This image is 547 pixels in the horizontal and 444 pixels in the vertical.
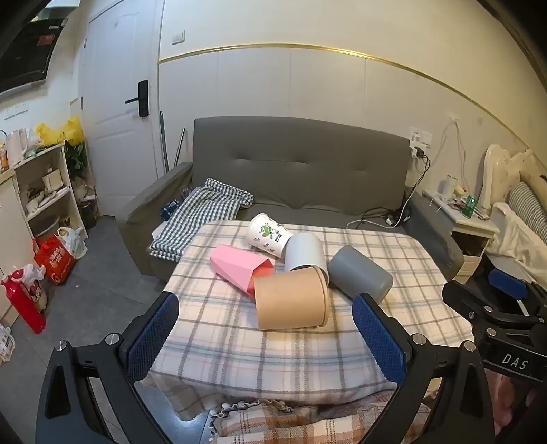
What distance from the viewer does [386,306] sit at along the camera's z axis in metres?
0.311

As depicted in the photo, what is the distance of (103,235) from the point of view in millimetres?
1289

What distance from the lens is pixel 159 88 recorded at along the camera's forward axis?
0.981 m

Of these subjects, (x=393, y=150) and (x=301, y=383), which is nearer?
(x=301, y=383)

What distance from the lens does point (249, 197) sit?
3.467 feet

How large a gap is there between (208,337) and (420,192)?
138.4 cm

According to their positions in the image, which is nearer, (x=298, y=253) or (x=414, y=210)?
(x=298, y=253)

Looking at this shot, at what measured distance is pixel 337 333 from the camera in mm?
270

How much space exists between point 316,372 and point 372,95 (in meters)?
1.202

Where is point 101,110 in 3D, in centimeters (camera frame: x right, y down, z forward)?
(-128.3, -88.2, 104.4)

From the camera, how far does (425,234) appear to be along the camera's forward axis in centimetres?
77.2

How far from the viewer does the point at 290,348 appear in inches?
9.76

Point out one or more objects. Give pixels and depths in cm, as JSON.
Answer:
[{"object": "plaid-cloth-covered desk", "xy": [237, 342], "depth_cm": 25.0}]

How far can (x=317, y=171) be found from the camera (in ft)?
3.332

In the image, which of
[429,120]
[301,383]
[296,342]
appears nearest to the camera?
[301,383]

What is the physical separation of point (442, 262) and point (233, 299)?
78.6cm

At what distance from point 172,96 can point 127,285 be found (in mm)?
1124

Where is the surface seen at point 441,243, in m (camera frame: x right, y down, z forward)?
(0.676, 0.075, 0.651)
